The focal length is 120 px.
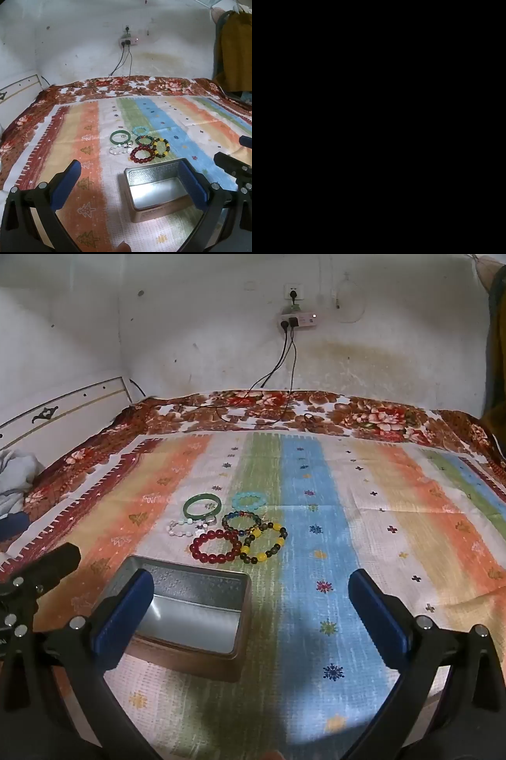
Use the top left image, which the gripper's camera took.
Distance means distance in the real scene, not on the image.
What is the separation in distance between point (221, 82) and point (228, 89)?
0.18 m

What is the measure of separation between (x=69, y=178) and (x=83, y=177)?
0.21 m

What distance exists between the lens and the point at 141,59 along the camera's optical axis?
106.2cm

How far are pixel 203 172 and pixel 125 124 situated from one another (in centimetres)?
35.5

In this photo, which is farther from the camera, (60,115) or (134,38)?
(134,38)

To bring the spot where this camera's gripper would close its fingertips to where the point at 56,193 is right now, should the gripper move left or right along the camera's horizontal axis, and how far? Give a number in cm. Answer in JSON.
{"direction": "left", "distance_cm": 5.1}

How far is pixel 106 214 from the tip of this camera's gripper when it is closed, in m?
0.16

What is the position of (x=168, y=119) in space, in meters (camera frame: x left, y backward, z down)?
(-0.202, -0.547, -0.034)

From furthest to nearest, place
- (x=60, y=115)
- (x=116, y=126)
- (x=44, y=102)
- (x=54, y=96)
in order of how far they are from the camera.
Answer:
(x=54, y=96)
(x=44, y=102)
(x=60, y=115)
(x=116, y=126)

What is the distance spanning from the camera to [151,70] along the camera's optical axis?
113.7 cm

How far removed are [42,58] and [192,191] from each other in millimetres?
1454

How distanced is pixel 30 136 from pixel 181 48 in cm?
152.2

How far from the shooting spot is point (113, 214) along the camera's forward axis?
188 mm

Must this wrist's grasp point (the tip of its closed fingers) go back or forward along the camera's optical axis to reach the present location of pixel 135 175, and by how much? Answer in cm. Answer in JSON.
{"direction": "forward", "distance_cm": 10.4}

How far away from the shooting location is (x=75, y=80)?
1.08 metres

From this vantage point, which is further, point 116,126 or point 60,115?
point 60,115

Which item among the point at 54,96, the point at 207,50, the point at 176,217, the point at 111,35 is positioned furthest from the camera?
the point at 207,50

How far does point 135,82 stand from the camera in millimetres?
1057

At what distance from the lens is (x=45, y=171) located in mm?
270

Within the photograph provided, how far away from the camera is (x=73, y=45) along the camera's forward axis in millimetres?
891

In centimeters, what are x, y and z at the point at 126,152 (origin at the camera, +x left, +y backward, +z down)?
(-0.3, -36.1, 8.1)

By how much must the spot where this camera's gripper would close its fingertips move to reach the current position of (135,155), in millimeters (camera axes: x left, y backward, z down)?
(-26, -218, 52)

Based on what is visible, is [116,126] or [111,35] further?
[111,35]

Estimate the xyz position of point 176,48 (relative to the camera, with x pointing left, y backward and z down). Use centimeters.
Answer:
(-54.8, -101.5, -86.1)

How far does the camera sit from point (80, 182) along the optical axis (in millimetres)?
254

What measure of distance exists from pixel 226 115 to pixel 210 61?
1016 millimetres

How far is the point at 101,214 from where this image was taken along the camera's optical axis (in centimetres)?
18.6
